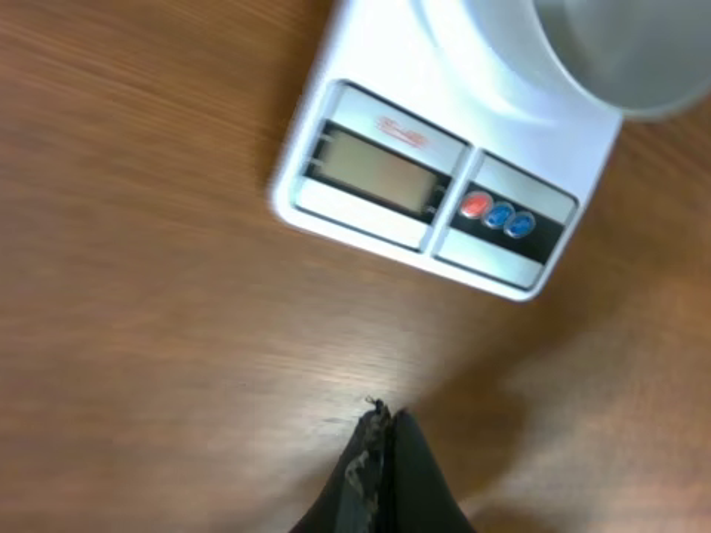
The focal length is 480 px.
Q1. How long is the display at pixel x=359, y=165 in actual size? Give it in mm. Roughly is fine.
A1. 52

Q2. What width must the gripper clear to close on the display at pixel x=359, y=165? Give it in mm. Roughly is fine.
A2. 19

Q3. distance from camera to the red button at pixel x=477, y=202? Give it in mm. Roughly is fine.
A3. 231

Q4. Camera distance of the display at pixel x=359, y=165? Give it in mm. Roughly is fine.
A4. 203

